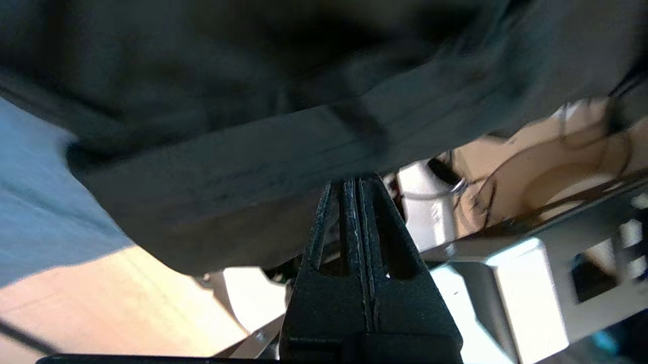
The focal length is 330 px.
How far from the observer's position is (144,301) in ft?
3.168

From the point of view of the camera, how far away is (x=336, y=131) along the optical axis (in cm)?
12.6

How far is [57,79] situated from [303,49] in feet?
0.275

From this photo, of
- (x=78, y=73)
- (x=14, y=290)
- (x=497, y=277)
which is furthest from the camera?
(x=14, y=290)

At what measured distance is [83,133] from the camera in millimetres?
118

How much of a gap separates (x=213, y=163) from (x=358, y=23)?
2.99 inches

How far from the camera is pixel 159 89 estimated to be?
0.118 meters

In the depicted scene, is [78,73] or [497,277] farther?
[497,277]

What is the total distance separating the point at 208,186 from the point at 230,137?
23 millimetres

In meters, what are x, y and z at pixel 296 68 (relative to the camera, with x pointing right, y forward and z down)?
(-0.011, 0.126, -0.046)

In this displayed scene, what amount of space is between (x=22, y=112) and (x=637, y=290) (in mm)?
513

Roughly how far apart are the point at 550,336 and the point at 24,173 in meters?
0.436

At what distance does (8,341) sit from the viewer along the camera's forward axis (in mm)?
913

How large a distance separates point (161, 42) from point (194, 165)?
0.142 feet

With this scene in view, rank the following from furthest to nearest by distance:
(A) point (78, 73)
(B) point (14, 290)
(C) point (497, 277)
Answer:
(B) point (14, 290) > (C) point (497, 277) > (A) point (78, 73)

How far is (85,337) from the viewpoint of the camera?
96.7 centimetres

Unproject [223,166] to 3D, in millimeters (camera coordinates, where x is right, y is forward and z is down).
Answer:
(-39, 126, -8)

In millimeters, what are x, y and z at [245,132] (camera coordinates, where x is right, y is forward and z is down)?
(-29, 120, -20)

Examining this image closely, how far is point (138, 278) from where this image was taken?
92.7 cm

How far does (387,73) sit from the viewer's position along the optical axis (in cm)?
11.9

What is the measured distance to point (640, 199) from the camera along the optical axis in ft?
1.042

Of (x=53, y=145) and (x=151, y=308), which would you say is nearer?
(x=53, y=145)

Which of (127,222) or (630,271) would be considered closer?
(127,222)
